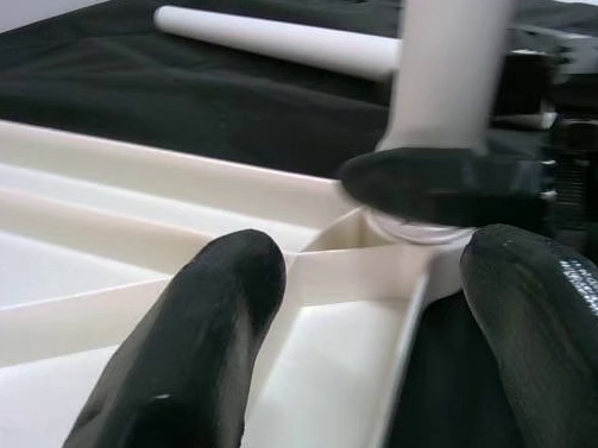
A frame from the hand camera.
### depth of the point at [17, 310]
~0.164 m

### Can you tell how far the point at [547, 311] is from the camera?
~0.065 m

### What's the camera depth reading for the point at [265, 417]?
~0.136 m

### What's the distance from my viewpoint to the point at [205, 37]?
~0.372 m

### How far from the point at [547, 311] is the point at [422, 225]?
~0.091 m

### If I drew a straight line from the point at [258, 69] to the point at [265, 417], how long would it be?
~0.272 m

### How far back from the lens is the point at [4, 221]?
~0.207 m

